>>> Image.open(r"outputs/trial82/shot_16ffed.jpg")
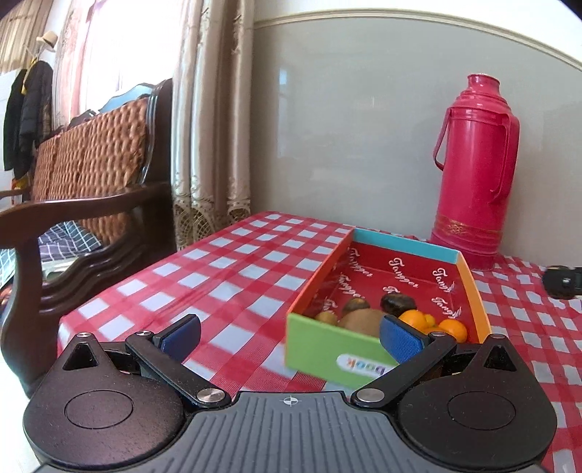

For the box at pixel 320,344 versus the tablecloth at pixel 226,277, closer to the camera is the box.
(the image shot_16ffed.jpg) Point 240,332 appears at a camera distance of 259 mm.
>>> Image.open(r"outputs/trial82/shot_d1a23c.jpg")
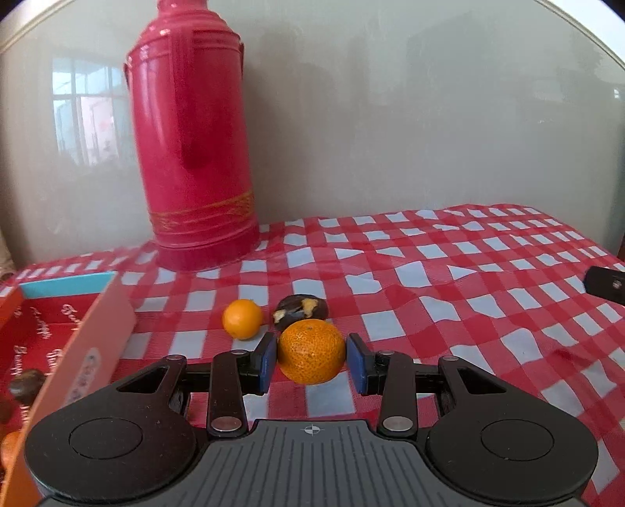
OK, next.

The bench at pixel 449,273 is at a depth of 289 mm.
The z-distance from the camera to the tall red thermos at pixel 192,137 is 261 mm.
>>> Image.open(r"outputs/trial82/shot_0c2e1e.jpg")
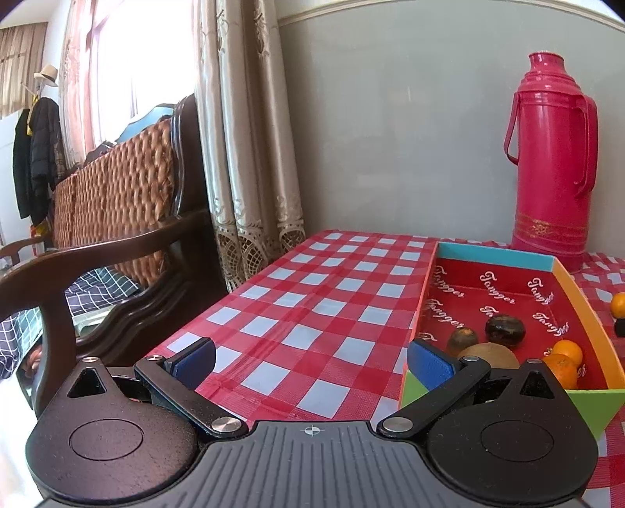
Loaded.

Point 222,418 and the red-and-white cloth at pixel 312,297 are 306 mm apart.
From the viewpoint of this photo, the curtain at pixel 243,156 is 565 mm away.
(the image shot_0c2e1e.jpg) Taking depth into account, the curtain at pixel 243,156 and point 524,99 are 545 mm apart.
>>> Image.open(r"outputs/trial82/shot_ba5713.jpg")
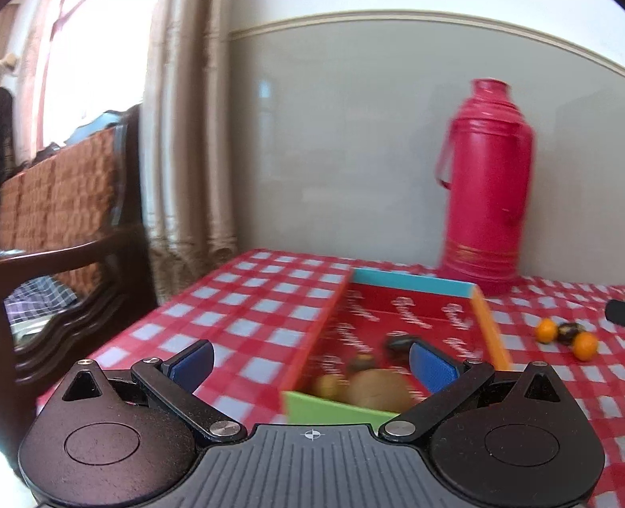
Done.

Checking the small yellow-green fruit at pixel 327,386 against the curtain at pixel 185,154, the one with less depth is the small yellow-green fruit.
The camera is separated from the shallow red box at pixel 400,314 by 383 mm.
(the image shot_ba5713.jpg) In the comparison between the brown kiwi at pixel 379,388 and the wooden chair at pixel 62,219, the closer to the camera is the brown kiwi.
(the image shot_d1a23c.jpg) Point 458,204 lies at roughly 512 mm from the camera.
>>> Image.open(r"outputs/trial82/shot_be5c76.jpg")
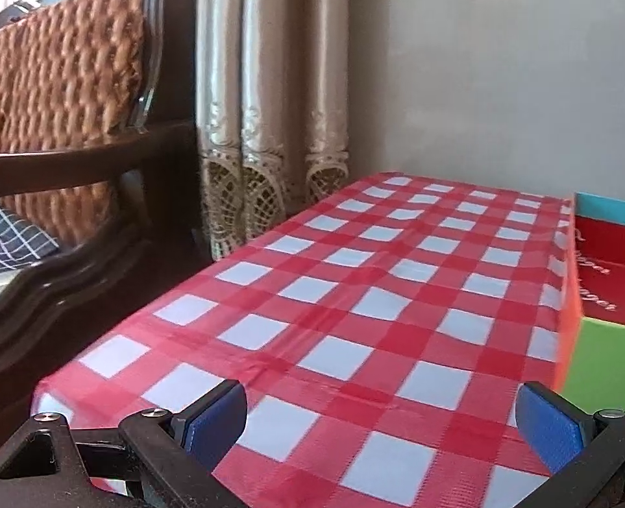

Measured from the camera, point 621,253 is 362 mm away.
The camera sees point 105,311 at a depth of 649 mm.
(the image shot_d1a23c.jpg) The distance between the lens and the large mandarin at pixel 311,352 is 127 mm.
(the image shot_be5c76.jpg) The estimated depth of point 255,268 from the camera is 377 mm.
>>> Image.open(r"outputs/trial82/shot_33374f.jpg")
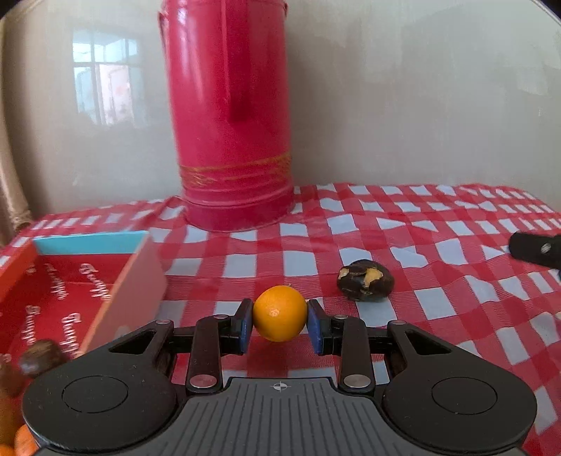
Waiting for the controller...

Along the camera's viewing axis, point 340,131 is 391 mm out.
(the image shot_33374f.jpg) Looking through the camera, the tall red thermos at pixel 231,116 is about 234 mm away.
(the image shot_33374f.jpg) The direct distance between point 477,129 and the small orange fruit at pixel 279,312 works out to 524 mm.
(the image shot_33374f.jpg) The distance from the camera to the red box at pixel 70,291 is 208 mm.
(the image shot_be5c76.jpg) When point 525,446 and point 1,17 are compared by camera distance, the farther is point 1,17.
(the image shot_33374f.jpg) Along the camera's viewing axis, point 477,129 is 370 mm out.
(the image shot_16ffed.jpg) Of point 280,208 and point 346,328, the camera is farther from point 280,208.
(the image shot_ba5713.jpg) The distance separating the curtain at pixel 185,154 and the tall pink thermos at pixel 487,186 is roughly 577 mm.
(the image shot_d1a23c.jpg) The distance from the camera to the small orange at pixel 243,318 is 223 mm.
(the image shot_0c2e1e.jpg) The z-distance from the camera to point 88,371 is 71 mm.
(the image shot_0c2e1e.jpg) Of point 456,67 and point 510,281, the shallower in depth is point 510,281.
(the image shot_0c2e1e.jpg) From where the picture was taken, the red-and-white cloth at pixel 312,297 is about 367 mm away.
